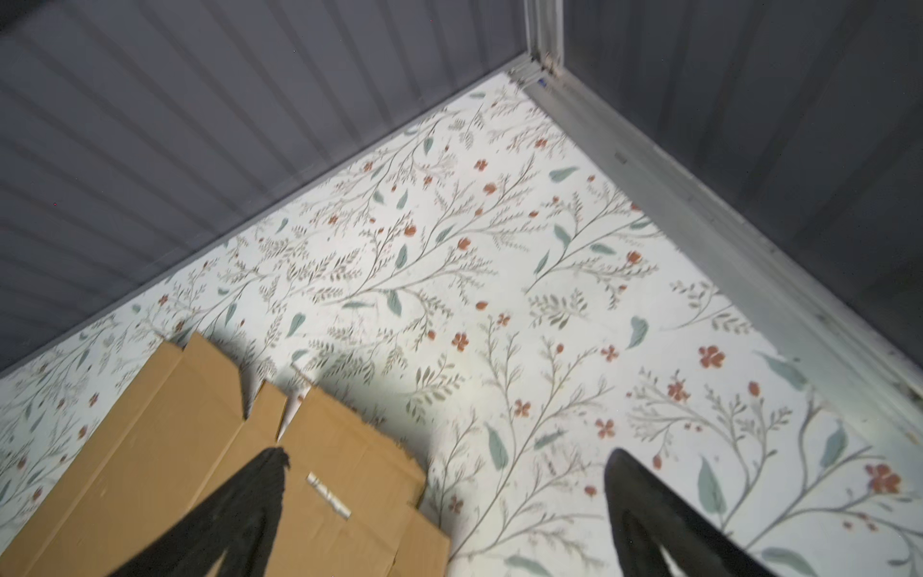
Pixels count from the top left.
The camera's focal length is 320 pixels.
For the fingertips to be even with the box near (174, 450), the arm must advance 18.8 centimeters.
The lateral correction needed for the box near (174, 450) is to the left.
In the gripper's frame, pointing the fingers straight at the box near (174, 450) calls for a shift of 30.2 centimeters to the left and 23.8 centimeters down.
